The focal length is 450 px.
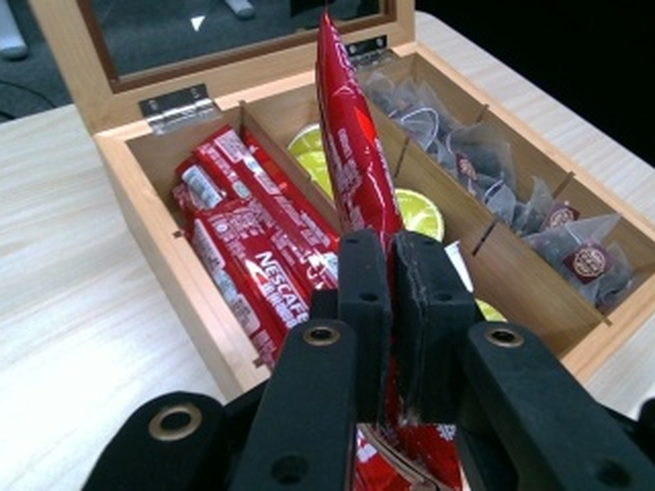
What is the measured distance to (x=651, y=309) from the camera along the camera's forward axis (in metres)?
0.203

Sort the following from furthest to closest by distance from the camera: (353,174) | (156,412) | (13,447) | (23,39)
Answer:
1. (23,39)
2. (13,447)
3. (353,174)
4. (156,412)

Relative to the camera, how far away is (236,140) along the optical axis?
25.1cm

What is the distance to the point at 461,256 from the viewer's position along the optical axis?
0.258m

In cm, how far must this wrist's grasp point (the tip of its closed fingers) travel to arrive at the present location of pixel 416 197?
16.0

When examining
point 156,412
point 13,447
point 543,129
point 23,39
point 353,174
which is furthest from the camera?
point 23,39

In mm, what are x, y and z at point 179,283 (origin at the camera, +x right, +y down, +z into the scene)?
(-62, 16, 189)

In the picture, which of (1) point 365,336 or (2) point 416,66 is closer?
(1) point 365,336

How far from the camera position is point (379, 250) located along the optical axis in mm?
97

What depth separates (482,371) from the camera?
6.6 centimetres

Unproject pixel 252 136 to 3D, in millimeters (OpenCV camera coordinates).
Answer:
(-43, -64, 261)

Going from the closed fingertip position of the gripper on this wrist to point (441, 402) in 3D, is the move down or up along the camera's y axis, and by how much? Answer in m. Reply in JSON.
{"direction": "down", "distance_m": 0.022}

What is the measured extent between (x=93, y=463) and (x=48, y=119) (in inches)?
10.11

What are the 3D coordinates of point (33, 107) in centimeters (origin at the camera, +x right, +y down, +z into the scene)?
(-82.4, -38.9, 127.9)

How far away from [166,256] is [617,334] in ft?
0.664

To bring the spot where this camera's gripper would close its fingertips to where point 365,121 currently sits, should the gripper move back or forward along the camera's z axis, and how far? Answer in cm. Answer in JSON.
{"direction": "forward", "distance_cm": 2.8}

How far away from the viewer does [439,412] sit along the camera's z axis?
0.082 meters

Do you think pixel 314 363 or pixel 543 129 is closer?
pixel 314 363

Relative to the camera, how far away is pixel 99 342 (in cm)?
24.5

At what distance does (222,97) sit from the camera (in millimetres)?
261

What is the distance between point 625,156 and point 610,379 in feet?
0.765

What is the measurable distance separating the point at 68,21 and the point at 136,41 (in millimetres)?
33

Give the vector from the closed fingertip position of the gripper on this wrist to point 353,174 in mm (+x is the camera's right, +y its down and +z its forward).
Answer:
(-7, -29, 20)

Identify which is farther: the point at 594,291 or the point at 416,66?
the point at 416,66

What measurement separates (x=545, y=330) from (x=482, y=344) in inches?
7.19

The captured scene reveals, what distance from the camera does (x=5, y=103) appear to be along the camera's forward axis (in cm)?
127.9

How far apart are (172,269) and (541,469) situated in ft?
0.551
